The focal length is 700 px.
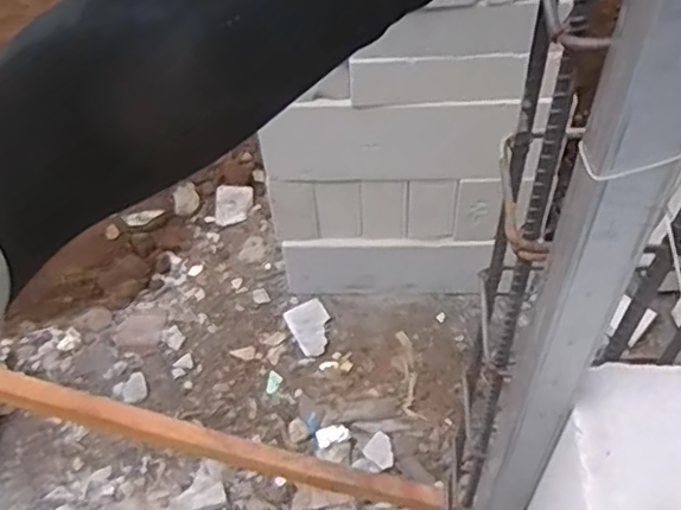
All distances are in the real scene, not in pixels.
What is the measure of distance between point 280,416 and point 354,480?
0.44m

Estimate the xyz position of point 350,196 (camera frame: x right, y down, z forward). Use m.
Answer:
(0.020, -0.115, 1.365)

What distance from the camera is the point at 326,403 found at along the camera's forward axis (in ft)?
4.79

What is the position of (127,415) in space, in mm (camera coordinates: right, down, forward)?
(-277, 209, 907)

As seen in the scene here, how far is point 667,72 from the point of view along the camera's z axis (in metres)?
0.25

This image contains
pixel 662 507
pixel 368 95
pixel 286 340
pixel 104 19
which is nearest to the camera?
pixel 104 19

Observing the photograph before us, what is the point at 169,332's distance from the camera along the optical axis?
153.3cm

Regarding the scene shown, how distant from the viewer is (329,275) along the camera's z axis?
158.3 centimetres

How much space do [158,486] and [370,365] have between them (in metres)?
0.49

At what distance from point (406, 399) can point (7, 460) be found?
790 mm

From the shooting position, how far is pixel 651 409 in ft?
1.49

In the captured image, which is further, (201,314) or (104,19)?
(201,314)

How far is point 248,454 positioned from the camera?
95.5cm

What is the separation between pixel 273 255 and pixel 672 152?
1.42 meters

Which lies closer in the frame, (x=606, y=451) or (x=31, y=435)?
(x=606, y=451)

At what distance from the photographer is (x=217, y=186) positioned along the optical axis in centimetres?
175.4

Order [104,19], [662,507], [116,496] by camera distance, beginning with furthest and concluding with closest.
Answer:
[116,496]
[662,507]
[104,19]

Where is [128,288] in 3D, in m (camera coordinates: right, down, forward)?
(-0.482, 0.077, 1.588)

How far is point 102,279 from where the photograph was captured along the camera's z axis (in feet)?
5.19

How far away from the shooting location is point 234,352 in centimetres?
151.3

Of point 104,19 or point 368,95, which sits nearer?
point 104,19

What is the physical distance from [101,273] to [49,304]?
13.0 cm

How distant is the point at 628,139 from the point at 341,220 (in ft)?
3.75
